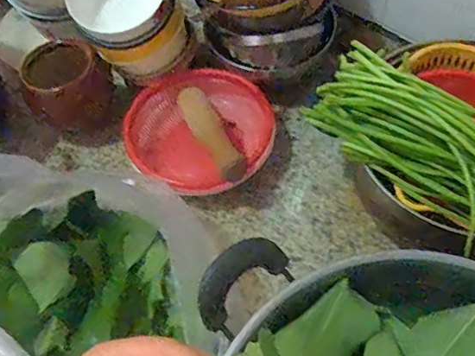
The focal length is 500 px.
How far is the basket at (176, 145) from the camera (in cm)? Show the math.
Endpoints: (122, 131), (275, 131)
True size ~ 19.2 cm
Apparent size = 275 - 122 = 153 px
Depth = focal length * true size / apparent size = 500 * 19.2 / 153 = 62.7 cm
